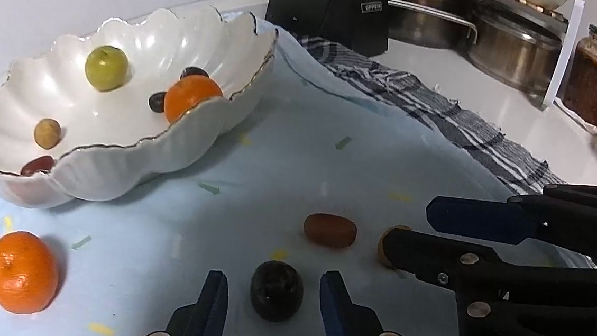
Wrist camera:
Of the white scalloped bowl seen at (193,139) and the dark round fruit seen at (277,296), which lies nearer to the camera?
the dark round fruit
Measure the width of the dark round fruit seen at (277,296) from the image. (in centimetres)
approximately 2.4 cm
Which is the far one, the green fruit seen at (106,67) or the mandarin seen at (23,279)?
the green fruit
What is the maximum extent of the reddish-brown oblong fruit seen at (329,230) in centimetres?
approximately 2.9 cm
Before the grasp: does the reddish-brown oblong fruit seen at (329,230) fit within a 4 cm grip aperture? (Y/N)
Y
